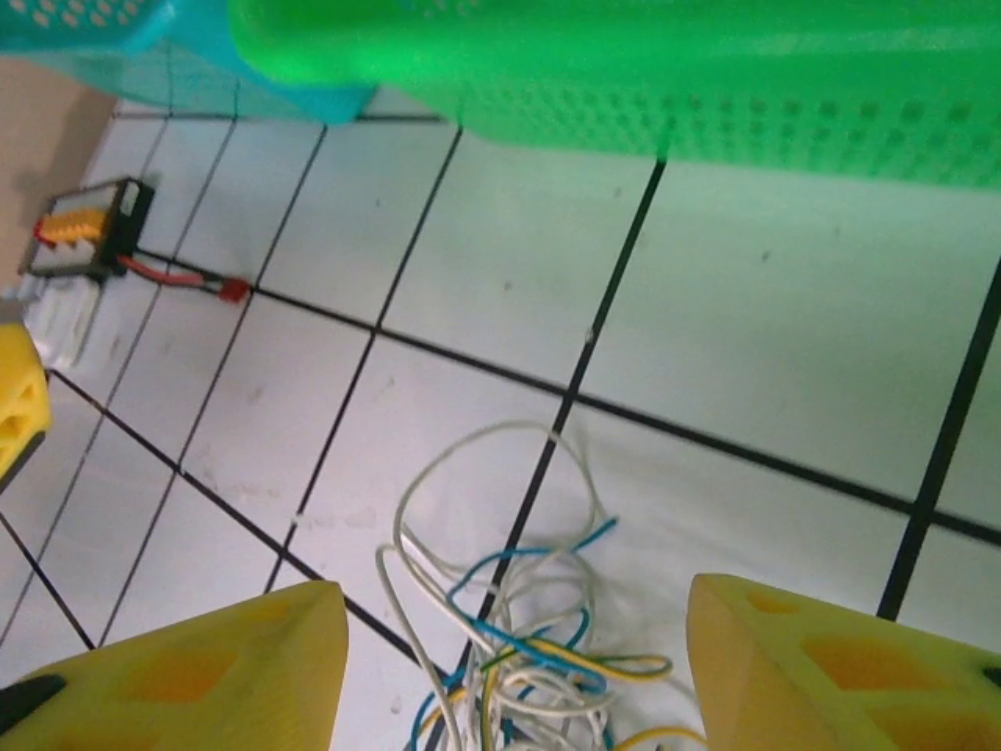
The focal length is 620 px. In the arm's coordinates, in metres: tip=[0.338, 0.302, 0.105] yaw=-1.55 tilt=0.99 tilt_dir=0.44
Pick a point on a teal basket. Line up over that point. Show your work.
Teal basket: at (122, 35)
Where the gripper would land: (691, 622)
Offset right in the image ≈ -0.144 m
Offset up in the image ≈ 0.198 m
Image right, in the arm's axes = (cos(yaw), sin(yaw)) = (cos(-1.55), sin(-1.55)) = (0.021, -1.000)
Image up, in the arm's axes = (-sin(yaw), cos(yaw)) = (1.000, 0.021)
Move = offset right × image right + offset up × image up = -0.144 × (0.021, -1.000) + 0.198 × (1.000, 0.021) = (0.195, 0.148) m
Target = tip + move = (0.338, 0.302) + (0.195, 0.148) = (0.533, 0.450) m
Length of the move = √(0.195² + 0.148²) = 0.245 m
Lined up before the move (within 0.02 m)? 0.245 ≥ 0.02, so no
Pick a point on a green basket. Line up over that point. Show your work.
Green basket: at (731, 77)
Where the gripper would land: (691, 622)
Offset right in the image ≈ 0.046 m
Offset up in the image ≈ 0.076 m
Image right, in the arm's axes = (cos(yaw), sin(yaw)) = (cos(-1.55), sin(-1.55)) = (0.021, -1.000)
Image up, in the arm's axes = (-sin(yaw), cos(yaw)) = (1.000, 0.021)
Move = offset right × image right + offset up × image up = 0.046 × (0.021, -1.000) + 0.076 × (1.000, 0.021) = (0.077, -0.044) m
Target = tip + move = (0.338, 0.302) + (0.077, -0.044) = (0.415, 0.258) m
Length of the move = √(0.077² + (-0.044)²) = 0.089 m
Lined up before the move (within 0.02 m)? 0.089 ≥ 0.02, so no
